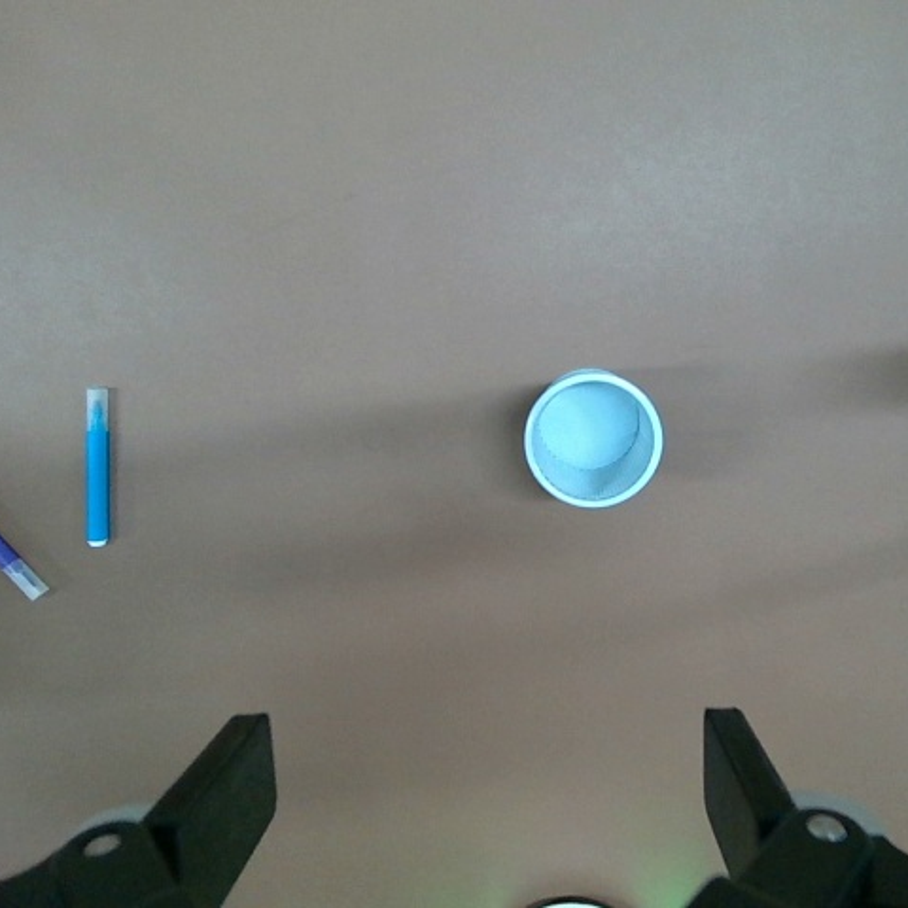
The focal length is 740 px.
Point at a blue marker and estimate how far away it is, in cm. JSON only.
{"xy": [99, 396], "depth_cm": 58.1}
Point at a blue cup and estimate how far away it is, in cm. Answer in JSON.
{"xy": [594, 430], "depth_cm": 57.2}
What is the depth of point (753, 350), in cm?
56.1
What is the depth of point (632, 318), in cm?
55.9
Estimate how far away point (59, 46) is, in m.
0.529
